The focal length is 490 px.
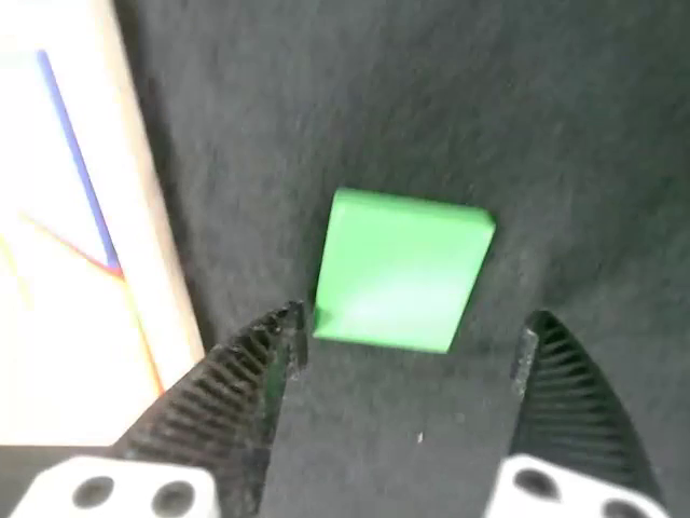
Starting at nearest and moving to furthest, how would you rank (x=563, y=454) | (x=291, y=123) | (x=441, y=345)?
(x=563, y=454) → (x=291, y=123) → (x=441, y=345)

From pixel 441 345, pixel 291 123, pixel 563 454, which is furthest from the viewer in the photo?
pixel 441 345

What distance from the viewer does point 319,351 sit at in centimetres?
14.1

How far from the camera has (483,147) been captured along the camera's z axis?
106 mm

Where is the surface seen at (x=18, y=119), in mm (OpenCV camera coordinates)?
(-69, -28, 106)

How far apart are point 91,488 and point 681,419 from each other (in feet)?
0.519

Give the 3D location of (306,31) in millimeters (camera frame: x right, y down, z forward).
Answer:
(-6, -42, 94)

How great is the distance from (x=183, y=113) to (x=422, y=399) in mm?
104

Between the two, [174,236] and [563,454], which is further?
[174,236]

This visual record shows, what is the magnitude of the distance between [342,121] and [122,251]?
0.210 feet

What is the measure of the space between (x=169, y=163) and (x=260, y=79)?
30 mm

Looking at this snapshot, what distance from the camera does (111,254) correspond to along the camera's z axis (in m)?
0.124

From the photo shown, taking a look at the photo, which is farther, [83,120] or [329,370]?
[329,370]

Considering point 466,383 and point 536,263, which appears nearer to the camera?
point 536,263

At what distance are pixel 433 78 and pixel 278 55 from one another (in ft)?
0.102

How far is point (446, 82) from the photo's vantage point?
0.099 metres

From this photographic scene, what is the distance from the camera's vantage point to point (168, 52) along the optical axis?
98mm

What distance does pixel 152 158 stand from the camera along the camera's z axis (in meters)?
0.112

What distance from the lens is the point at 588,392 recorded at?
9.5cm

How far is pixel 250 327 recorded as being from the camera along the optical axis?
0.115m

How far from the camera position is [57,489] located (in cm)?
7.2

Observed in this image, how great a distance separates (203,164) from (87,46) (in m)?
0.031

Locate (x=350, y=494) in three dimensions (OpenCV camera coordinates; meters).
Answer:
(0.004, 0.087, 0.177)
